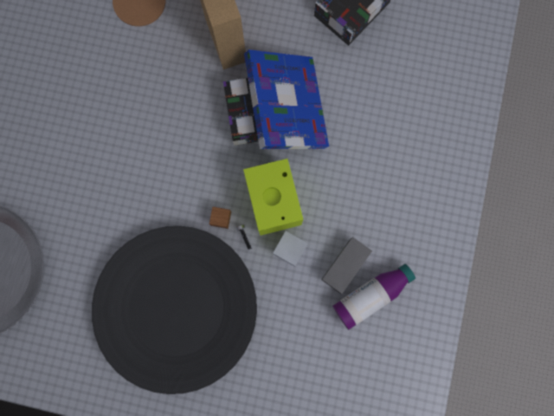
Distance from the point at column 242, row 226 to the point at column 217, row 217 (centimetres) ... 4.5
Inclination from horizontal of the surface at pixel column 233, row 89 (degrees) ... 0
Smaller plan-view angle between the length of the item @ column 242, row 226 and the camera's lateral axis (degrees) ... 66
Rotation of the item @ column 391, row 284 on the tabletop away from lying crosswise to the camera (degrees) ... 33
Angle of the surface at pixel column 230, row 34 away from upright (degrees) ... 0
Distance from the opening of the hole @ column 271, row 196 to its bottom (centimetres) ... 0.9
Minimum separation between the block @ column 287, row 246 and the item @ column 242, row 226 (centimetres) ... 3.7
